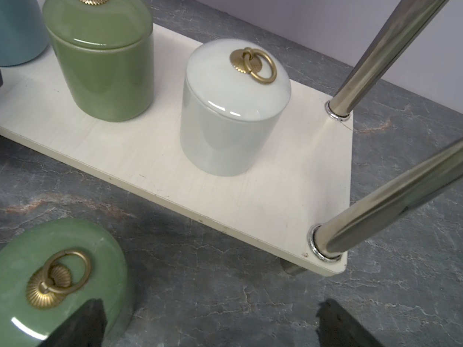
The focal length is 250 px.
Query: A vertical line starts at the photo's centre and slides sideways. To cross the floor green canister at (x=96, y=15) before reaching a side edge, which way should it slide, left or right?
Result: left
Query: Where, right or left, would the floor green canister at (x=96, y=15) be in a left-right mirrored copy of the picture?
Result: right
